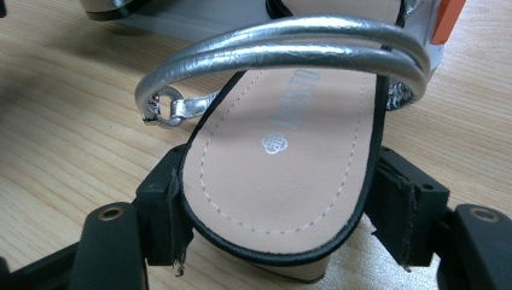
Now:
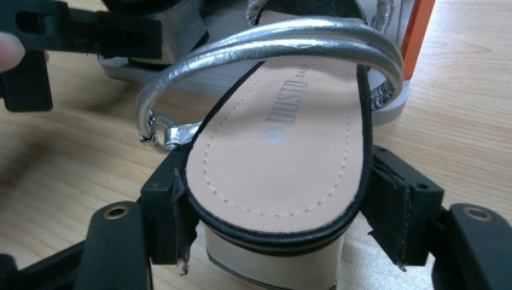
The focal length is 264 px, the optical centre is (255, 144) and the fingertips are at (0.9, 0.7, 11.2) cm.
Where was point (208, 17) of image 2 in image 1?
out of view
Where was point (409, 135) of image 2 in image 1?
[436, 105]
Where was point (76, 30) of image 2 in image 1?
out of view
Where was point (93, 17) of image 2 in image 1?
out of view
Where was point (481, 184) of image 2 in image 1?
[509, 160]
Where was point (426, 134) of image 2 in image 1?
[455, 105]
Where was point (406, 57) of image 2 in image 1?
[443, 20]
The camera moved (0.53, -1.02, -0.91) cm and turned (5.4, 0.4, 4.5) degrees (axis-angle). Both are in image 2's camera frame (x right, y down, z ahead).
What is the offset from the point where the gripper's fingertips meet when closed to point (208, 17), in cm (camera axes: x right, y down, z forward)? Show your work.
In image 1: out of view, so can't triangulate
Depth: about 24.0 cm
Right of the camera: about -4.3 cm
Down from the camera: about -11.7 cm
From the fingertips = (right, down, depth) - fingertips = (-4.3, -11.7, 24.0) - (0.9, 0.7, 11.2) = (-5.2, -12.4, 12.8) cm
If I closed now, would that point be between the fingertips? no
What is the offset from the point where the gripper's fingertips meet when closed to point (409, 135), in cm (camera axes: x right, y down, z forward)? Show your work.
In image 1: (436, 105)
Lens distortion: small
Corrected for the turn = (436, 105) rotated by (-5.4, -0.4, -4.5) degrees = (429, 117)
Parallax in x = 429 - 409 = 20 px
Pixels from centre = 429 - 255 = 174 px
Depth = (focal length * move right - pixels from centre * move ahead) / parallax = (264 * 0.53 - 174 * (-0.91)) / 20 = (139.92 - (-158.34)) / 20 = 298.26 / 20 = 14.9 cm
Right of the camera = (x - centre x) * depth / focal length = (409 - 255) * 14.9 / 264 = 8.7 cm
Down from the camera = (y - centre y) * depth / focal length = (135 - 144) * 14.9 / 264 = -0.5 cm
From the fingertips = (right, down, depth) - fingertips = (8.7, -0.5, 14.9) - (0.9, 0.7, 11.2) = (7.8, -1.2, 3.7) cm
If I closed now, would that point be between the fingertips? no
